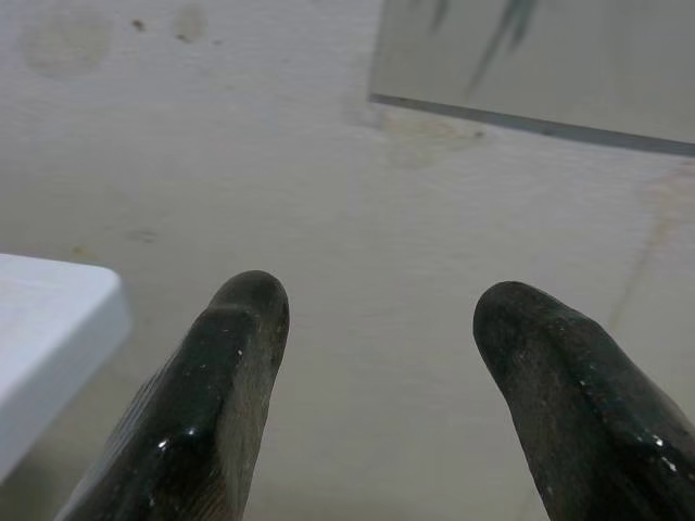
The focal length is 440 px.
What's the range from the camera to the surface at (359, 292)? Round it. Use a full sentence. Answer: The camera sees the surface at (359, 292) at a depth of 45 centimetres.
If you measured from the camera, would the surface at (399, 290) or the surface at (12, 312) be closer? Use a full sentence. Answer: Of the two, the surface at (399, 290) and the surface at (12, 312), the one nearest the camera is the surface at (12, 312).
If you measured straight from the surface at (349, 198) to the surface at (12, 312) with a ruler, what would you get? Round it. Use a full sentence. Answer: The real-world distance between the surface at (349, 198) and the surface at (12, 312) is approximately 26 centimetres.
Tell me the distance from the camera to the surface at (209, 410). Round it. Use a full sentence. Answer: The surface at (209, 410) has a depth from the camera of 6 centimetres.
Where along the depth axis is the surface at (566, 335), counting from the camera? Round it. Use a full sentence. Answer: The distance between the lens and the surface at (566, 335) is 7 centimetres.
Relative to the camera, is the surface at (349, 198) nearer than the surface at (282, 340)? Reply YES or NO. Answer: NO
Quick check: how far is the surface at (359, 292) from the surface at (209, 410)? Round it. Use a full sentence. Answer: The real-world distance between the surface at (359, 292) and the surface at (209, 410) is approximately 39 centimetres.
